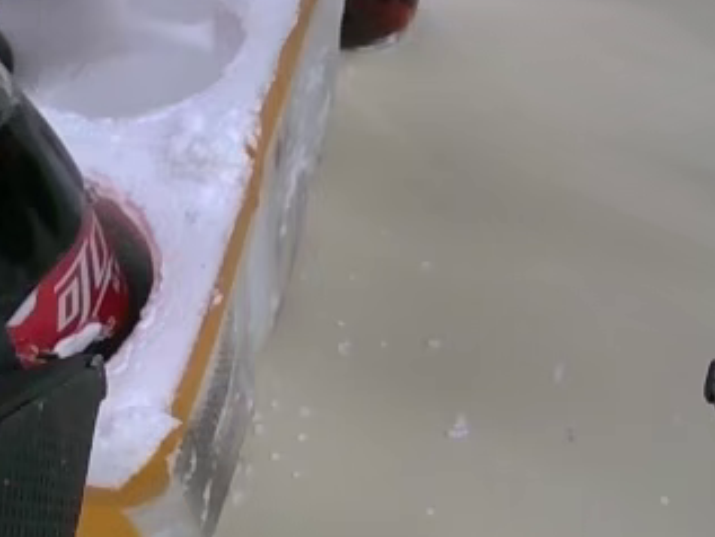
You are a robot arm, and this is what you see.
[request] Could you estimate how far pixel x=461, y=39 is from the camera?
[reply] 40.2 centimeters
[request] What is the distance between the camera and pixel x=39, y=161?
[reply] 16.2 centimeters
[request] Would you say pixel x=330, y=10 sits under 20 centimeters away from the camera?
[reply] No
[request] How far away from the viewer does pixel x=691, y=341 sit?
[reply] 29.5 centimeters
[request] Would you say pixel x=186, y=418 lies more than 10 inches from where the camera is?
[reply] No
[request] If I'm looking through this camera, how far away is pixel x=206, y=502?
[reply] 21.8 centimeters
